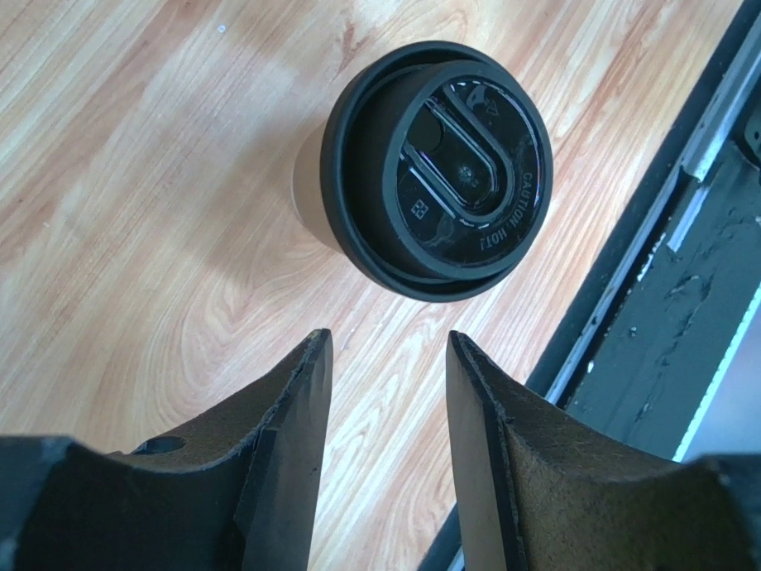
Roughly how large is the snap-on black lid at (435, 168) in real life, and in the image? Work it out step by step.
Physical span ≈ 7.9 cm
Edges: (374, 279), (495, 62)
Span in pixels = √((495 - 374)² + (279 - 62)²) = 248 px
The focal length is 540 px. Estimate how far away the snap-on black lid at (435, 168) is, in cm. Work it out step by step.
Depth = focal length · physical span / span in pixels = 540 · 7.9 / 248 = 17.2 cm
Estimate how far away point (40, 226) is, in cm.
21.1
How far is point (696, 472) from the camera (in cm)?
3.3
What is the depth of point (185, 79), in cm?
22.9
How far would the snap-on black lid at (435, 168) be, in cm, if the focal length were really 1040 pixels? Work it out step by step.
Depth = focal length · physical span / span in pixels = 1040 · 7.9 / 248 = 33.1 cm
